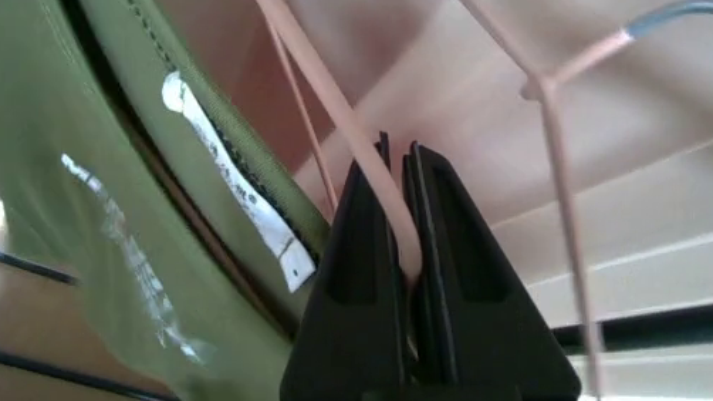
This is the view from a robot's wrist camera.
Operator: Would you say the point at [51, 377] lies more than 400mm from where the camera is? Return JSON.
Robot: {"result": true}
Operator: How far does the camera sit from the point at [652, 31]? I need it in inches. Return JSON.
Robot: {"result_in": 12.7}
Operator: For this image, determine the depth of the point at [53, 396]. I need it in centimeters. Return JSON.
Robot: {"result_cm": 86.8}
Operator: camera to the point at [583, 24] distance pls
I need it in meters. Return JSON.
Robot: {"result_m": 0.336}
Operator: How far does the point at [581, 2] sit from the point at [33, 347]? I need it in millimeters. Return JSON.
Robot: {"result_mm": 1028}
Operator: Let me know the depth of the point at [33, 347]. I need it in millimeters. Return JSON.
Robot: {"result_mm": 875}
